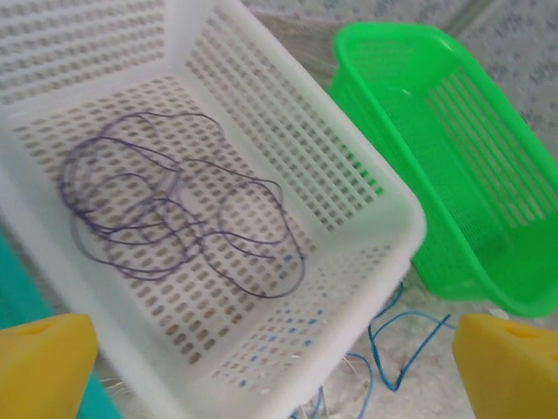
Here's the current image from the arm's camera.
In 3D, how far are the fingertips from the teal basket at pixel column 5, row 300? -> The teal basket at pixel column 5, row 300 lies roughly 15.3 cm from the fingertips.
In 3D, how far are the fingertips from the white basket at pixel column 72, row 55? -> The white basket at pixel column 72, row 55 lies roughly 33.1 cm from the fingertips.
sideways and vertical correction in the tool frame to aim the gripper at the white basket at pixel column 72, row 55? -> Aligning the claw with the white basket at pixel column 72, row 55 in the gripper's frame takes 18.1 cm to the left and 5.0 cm up.
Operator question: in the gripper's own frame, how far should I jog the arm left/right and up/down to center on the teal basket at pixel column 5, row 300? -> The in-plane displacement from the gripper axis to the teal basket at pixel column 5, row 300 amounts to 13.0 cm to the left and 4.7 cm down.
